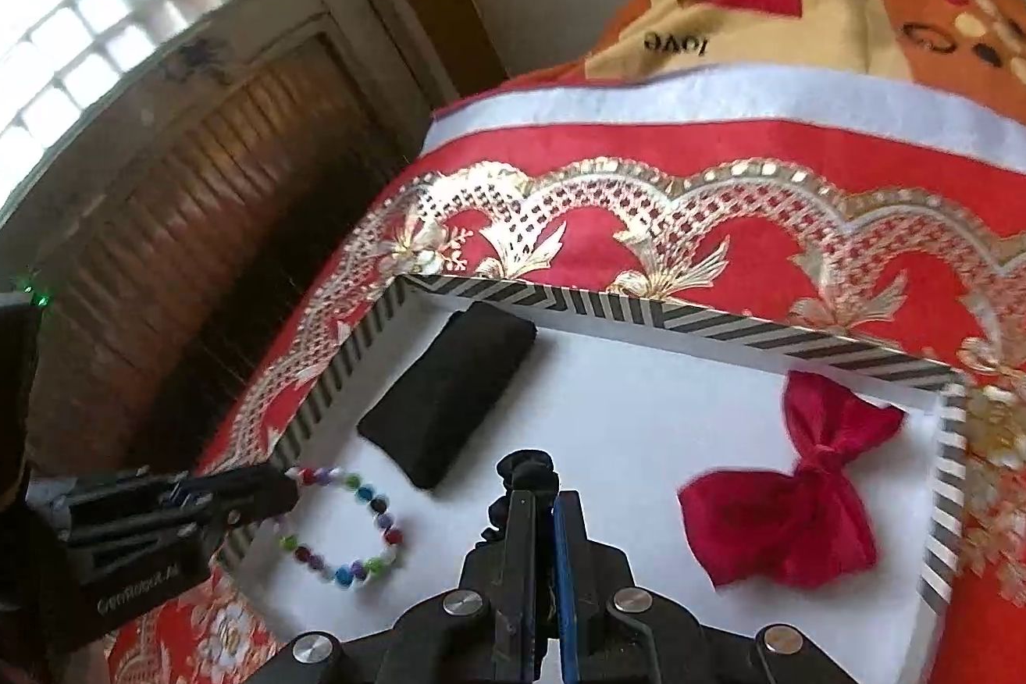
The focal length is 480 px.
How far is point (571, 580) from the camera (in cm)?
8.4
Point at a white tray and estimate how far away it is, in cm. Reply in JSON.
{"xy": [943, 456], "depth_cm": 14.3}
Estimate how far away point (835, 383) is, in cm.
18.9
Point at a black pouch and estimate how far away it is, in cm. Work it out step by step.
Pixel: (449, 395)
Opposite edges: (393, 460), (517, 316)
Size in the image = √((517 - 393)² + (460 - 316)²) = 190 px
Actual size ≈ 10.3 cm
Distance = focal length × actual size / size in the image = 480 × 10.3 / 190 = 26.0 cm
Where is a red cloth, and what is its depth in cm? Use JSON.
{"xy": [764, 198], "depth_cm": 24.2}
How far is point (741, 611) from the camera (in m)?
0.164
